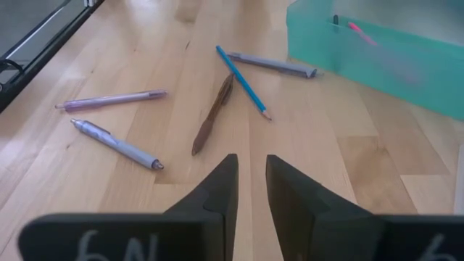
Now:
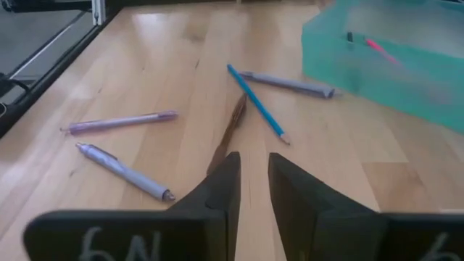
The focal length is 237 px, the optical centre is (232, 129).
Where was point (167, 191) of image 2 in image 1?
[156, 160]
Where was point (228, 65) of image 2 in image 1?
[217, 46]
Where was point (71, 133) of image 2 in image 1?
[66, 110]
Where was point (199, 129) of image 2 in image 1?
[188, 106]
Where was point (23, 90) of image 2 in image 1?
[17, 71]
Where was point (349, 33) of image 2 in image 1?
[335, 16]
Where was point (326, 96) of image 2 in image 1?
[308, 76]
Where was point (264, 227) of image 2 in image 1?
[243, 191]
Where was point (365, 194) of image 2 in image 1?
[337, 163]
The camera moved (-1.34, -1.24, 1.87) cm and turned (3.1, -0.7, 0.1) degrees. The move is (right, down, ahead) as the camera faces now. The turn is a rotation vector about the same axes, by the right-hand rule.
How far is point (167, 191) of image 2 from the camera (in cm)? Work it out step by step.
Same point in image 1: (156, 160)
Lens distortion: small
Corrected for the turn = (156, 160) rotated by (-3.1, 0.7, -0.1) degrees = (159, 173)
Disparity in y = 173 − 191 = -18 px
Pixels from centre = 173 − 129 = 44 px
Depth = (focal length × move down − pixels from centre × move ahead) / disparity = (237 × (-1.24) − 44 × 1.87) / (-18) = (-293.88 − 82.28) / (-18) = -376.16 / (-18) = 20.9 cm
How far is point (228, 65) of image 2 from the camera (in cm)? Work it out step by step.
Same point in image 1: (217, 46)
Lens distortion: small
Corrected for the turn = (217, 46) rotated by (-3.1, 0.7, -0.1) degrees = (220, 60)
Disparity in x = 220 − 228 = -8 px, too small to triangulate
Estimated depth ≈ 37.0 cm
